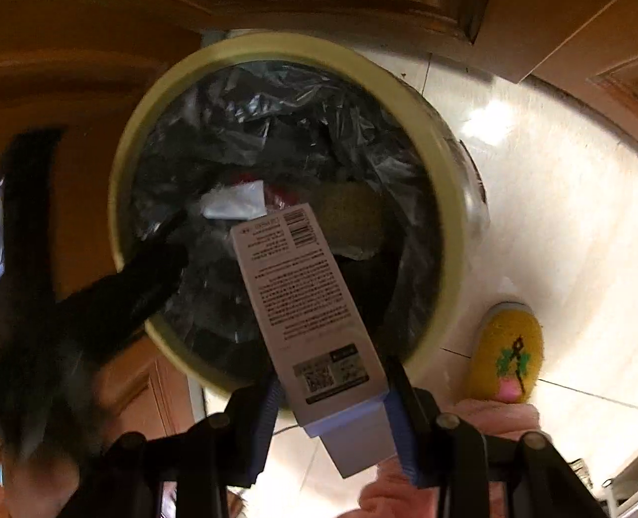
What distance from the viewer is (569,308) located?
0.307m

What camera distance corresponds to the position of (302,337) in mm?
104

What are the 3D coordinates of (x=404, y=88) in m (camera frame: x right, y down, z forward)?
(0.036, -0.075, 0.113)

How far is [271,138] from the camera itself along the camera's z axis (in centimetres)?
17.8

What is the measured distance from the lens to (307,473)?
1.941 feet

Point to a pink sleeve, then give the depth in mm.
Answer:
[380, 513], 301 mm

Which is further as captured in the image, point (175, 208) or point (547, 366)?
point (547, 366)

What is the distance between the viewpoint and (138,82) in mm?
248

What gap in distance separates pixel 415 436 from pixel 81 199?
0.336 metres

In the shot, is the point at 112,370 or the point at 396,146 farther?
the point at 112,370

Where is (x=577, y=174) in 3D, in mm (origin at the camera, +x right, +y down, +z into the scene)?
(311, -112, 258)

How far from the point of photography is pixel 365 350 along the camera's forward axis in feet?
0.336

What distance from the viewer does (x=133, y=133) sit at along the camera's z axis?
0.508 ft

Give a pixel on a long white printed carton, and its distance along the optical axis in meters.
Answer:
[301, 300], 0.110 meters

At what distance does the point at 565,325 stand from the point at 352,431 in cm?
39.2

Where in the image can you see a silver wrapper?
[234, 203]

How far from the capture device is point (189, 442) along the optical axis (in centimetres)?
6.2

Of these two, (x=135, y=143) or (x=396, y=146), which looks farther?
(x=135, y=143)

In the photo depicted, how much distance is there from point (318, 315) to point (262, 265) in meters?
0.029

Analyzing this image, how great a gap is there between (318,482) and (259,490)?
10.34 inches

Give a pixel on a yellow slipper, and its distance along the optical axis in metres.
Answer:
(509, 350), 0.325 metres
